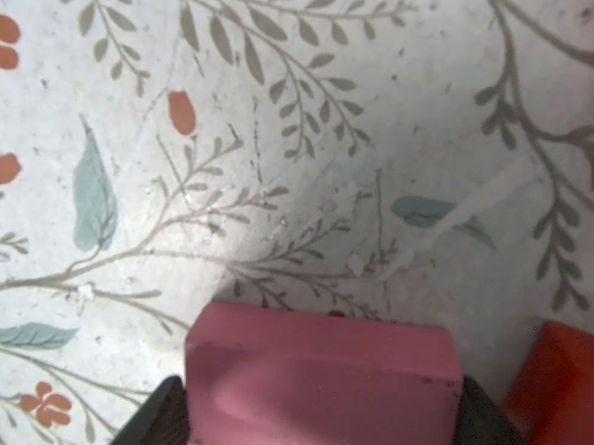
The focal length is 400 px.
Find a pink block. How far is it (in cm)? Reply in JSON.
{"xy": [306, 387], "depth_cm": 8.8}
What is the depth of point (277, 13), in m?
0.084
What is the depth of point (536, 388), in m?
0.089
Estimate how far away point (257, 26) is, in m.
0.085
